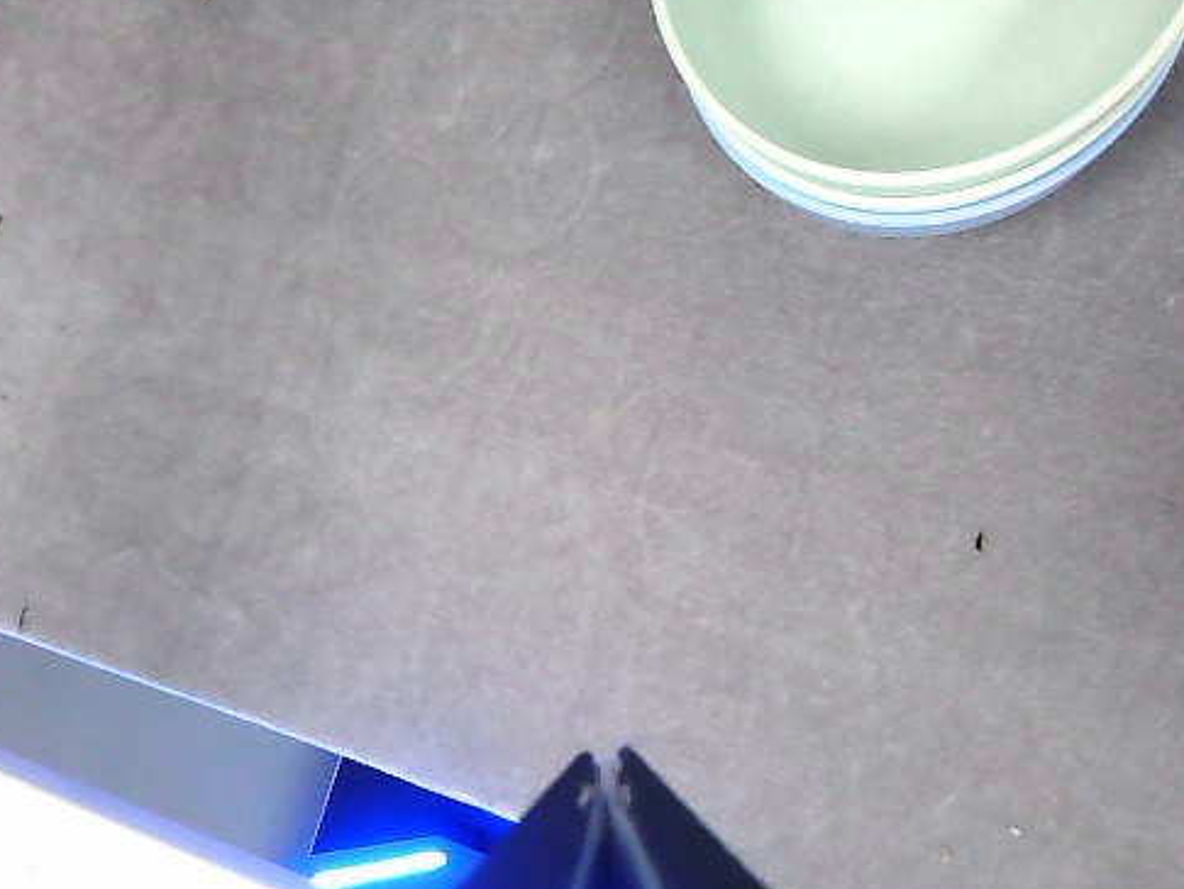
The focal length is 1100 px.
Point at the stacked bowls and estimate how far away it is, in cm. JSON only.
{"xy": [933, 96], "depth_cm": 34.0}
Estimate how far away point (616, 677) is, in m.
0.36
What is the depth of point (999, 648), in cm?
33.2
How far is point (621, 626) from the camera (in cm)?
36.3
